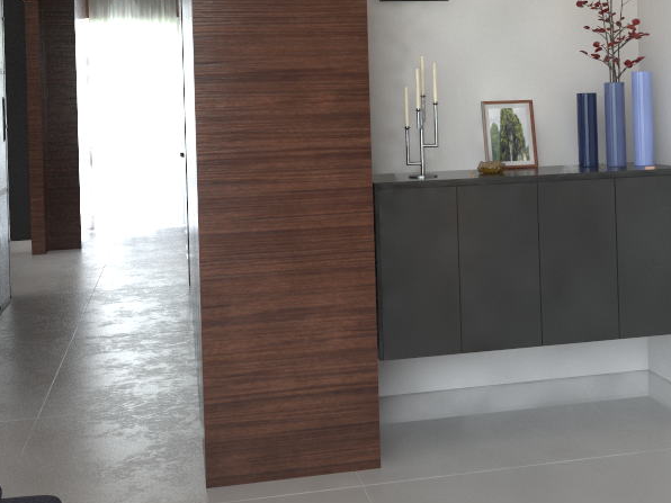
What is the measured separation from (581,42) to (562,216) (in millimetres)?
781

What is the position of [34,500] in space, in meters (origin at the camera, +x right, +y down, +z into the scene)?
(-0.52, 0.43, 1.88)

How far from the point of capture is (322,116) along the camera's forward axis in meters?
3.16

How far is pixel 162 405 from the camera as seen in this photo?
4156 mm

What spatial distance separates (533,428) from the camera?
3.65 meters

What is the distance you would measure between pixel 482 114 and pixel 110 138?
272 inches

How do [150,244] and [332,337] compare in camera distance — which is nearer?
[332,337]

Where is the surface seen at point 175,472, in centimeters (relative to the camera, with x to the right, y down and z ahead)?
(-51, 70, 342)

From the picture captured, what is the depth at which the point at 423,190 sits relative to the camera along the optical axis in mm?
3284

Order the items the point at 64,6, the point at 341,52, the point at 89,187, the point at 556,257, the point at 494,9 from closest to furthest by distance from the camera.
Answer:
the point at 341,52, the point at 556,257, the point at 494,9, the point at 64,6, the point at 89,187

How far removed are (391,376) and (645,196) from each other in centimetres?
114

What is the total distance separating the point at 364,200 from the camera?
10.6ft

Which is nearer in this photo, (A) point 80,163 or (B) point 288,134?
(B) point 288,134

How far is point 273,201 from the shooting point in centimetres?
317

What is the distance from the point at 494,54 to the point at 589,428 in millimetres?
1394

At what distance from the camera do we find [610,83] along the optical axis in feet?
11.6

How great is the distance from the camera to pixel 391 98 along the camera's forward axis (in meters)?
3.63

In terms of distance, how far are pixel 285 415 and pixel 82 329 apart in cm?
264

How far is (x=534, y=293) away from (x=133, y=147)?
7.20 meters

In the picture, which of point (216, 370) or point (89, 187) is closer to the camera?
point (216, 370)

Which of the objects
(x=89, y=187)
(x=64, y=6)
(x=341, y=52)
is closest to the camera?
(x=341, y=52)

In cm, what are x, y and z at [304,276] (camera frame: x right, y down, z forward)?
(-10, 8, 322)

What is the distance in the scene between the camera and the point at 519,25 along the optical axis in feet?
12.0
